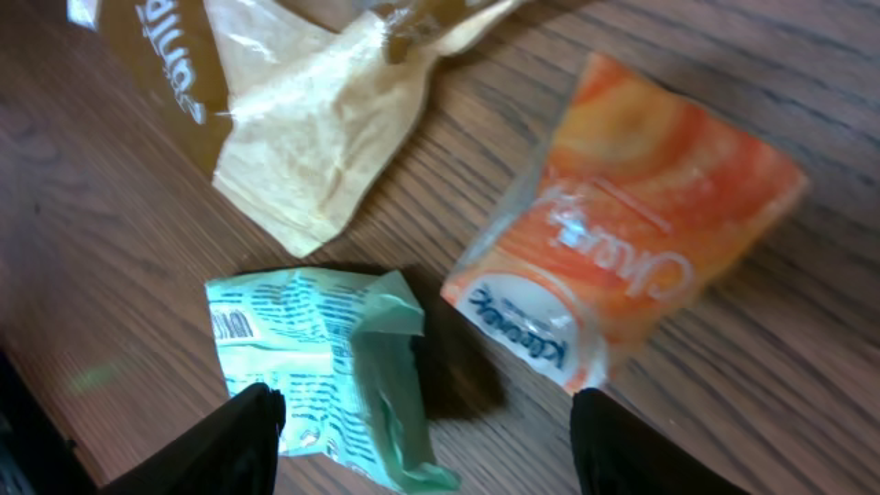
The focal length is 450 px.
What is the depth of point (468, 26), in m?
0.114
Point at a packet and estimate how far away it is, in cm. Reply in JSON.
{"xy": [319, 358], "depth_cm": 16.3}
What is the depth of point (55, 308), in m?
0.300
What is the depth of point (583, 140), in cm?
10.1
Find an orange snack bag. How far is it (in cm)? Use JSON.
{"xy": [657, 191], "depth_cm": 9.5}
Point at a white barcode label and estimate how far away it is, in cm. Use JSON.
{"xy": [234, 327], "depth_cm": 18.3}
